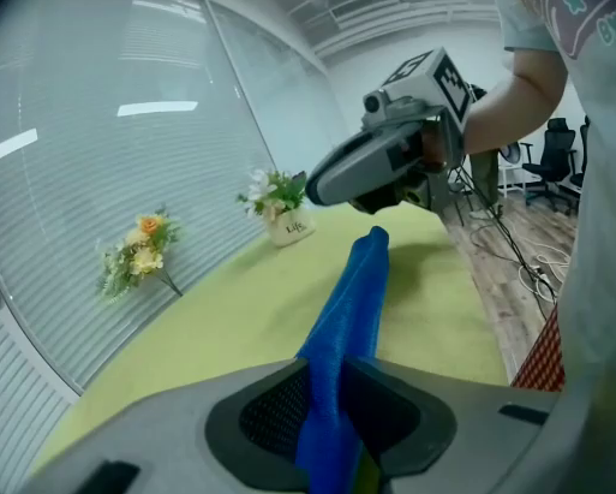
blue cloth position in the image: (358, 295)
